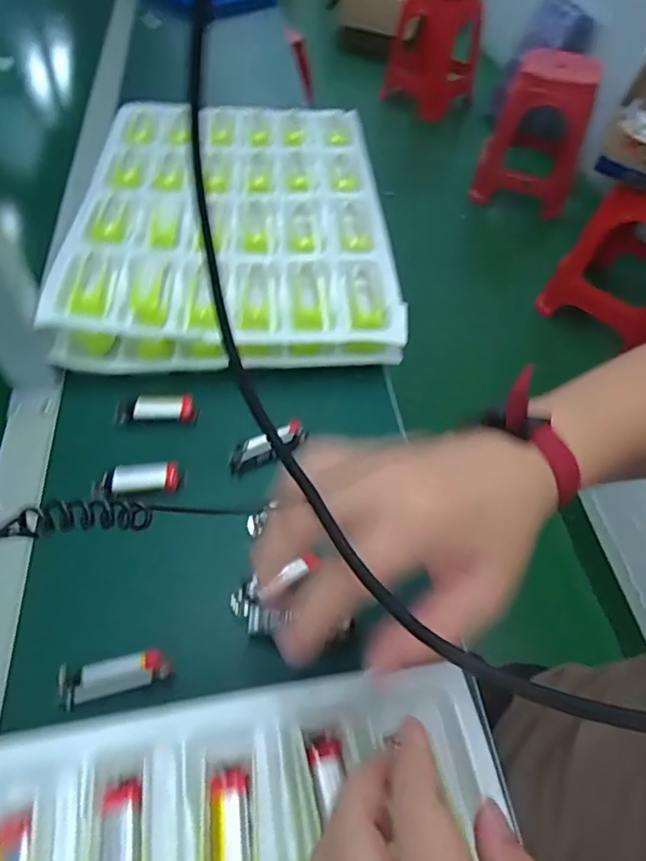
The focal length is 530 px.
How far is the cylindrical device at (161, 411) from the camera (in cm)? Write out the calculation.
Endpoints: (117, 410), (196, 410)
Real size ≈ 6.7 cm
Size in pixels = 196 - 117 = 79 px
Depth = focal length × real size / size in pixels = 530 × 6.7 / 79 = 44.9 cm
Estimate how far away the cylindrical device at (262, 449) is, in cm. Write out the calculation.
Endpoints: (229, 464), (305, 432)
Real size ≈ 6.7 cm
Size in pixels = √((305 - 229)² + (464 - 432)²) = 82 px
Depth = focal length × real size / size in pixels = 530 × 6.7 / 82 = 43.3 cm
